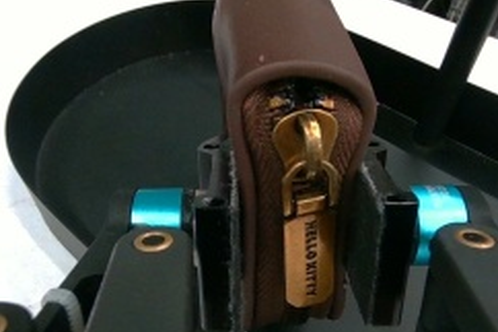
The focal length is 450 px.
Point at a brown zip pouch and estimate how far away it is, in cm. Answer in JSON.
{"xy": [299, 108], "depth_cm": 8.5}
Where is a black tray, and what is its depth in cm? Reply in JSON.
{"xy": [116, 110], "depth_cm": 21.4}
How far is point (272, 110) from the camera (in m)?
0.086
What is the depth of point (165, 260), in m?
0.069
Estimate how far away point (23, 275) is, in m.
0.157
